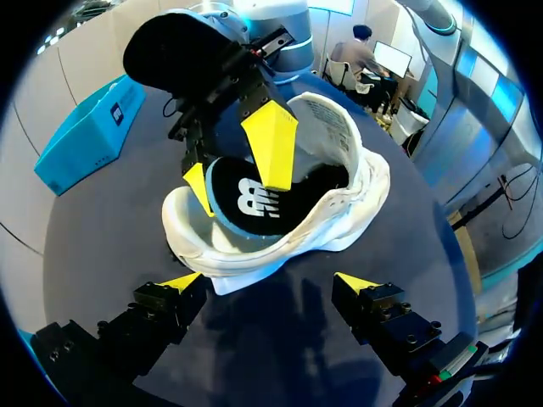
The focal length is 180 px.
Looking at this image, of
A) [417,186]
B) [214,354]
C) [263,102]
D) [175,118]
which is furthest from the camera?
[175,118]

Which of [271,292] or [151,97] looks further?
[151,97]

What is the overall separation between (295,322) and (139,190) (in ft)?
1.011

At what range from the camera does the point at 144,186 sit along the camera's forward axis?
0.253 metres

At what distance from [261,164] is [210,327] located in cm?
18.5

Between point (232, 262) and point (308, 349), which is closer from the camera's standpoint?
point (232, 262)

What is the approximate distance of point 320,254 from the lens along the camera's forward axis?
209 mm

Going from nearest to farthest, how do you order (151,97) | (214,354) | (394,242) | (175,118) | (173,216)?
1. (173,216)
2. (214,354)
3. (394,242)
4. (175,118)
5. (151,97)

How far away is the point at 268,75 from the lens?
93mm

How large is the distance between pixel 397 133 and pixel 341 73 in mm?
893

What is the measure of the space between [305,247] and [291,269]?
0.072m

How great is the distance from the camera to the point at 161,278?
7.22 inches

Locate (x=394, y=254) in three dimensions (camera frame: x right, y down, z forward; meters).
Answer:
(0.180, 0.068, 0.207)

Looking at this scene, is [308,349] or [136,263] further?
[136,263]

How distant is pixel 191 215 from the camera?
0.117 meters

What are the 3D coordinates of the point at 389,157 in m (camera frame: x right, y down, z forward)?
(0.253, -0.107, 0.307)

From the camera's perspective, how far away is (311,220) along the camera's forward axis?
0.116 meters

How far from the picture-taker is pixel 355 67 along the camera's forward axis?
50.59 inches

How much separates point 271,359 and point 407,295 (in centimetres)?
20.1

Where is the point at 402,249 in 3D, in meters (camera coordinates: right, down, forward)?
(0.199, 0.063, 0.210)

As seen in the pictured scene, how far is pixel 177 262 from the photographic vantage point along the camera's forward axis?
0.196 metres

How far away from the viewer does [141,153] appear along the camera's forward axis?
0.296m

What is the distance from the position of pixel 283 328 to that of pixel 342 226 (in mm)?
127
